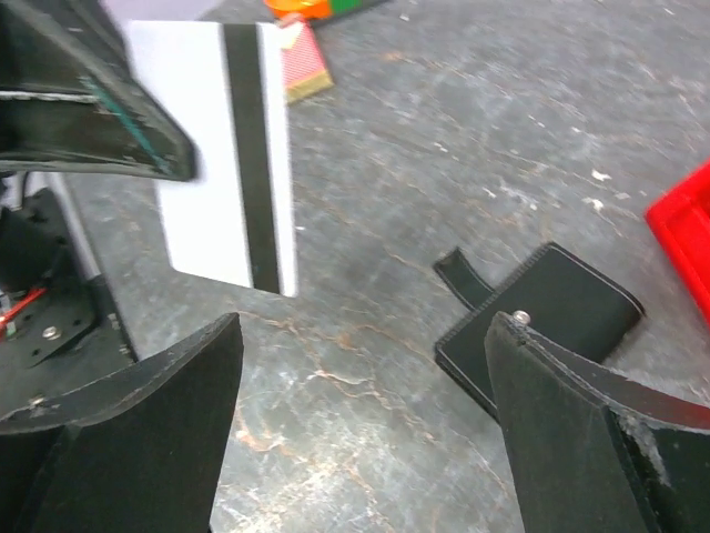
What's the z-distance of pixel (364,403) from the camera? Around 30.6 centimeters.
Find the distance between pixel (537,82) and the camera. The depth is 39.1 centimeters.
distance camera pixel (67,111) That's 15.8 centimeters.
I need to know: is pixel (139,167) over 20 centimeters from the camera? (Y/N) N.
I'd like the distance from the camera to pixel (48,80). 15.5 centimeters from the camera.
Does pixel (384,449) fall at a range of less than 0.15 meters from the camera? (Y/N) N.
